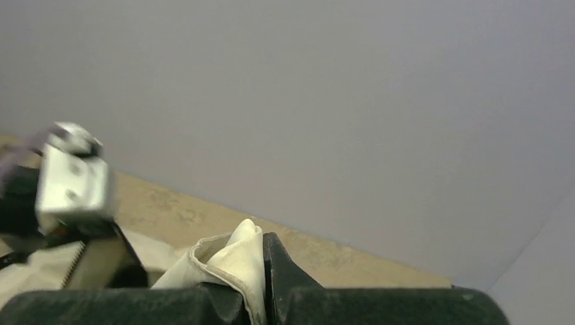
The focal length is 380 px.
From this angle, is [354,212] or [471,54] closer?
[471,54]

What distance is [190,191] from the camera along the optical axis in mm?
782

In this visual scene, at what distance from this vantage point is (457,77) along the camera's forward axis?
553mm

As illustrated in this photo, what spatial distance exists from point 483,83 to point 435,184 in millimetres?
181

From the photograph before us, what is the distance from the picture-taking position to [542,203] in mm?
617

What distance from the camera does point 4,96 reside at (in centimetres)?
77.3

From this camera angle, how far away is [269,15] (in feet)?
1.86

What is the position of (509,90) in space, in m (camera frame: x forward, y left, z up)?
(0.546, -0.313, 0.101)

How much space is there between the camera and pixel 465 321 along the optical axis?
0.04 meters

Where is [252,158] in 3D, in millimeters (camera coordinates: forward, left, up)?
(703, 68, 8)

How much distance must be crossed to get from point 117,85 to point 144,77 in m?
0.07

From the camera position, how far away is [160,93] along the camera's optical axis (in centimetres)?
67.9

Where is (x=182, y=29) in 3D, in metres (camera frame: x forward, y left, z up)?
(0.611, 0.175, 0.220)

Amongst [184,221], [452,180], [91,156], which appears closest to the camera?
[91,156]

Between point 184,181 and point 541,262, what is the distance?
2.133ft

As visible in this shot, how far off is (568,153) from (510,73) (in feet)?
0.50

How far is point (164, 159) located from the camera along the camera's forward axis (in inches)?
29.69

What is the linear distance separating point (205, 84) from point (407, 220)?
43.6 cm

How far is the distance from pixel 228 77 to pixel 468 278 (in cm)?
58.0

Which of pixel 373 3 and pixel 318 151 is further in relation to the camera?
pixel 318 151

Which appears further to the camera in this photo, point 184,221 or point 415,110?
point 184,221

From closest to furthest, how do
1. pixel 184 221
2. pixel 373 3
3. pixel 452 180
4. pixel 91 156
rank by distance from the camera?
pixel 91 156
pixel 373 3
pixel 452 180
pixel 184 221

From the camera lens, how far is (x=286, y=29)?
57.3 centimetres
